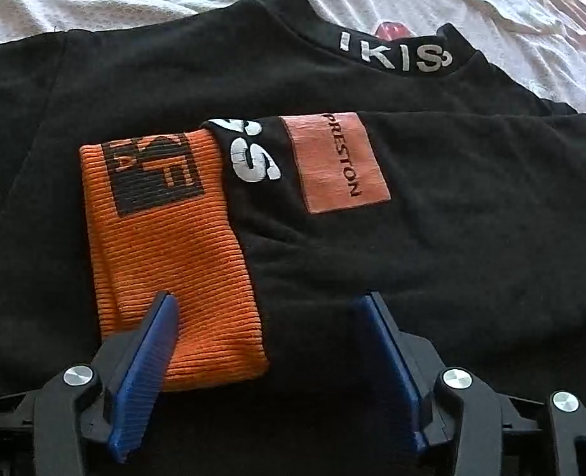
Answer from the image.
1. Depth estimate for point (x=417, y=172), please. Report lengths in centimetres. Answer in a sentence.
The range from the camera to point (x=417, y=172) is 18.1 cm.
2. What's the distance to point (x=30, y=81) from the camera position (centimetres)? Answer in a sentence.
From where the picture was taken, point (x=30, y=81) is about 12.6 cm away.
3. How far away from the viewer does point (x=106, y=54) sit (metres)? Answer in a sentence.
The z-distance from the camera to point (x=106, y=54) is 0.147 m.
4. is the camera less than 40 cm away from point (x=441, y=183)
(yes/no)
yes
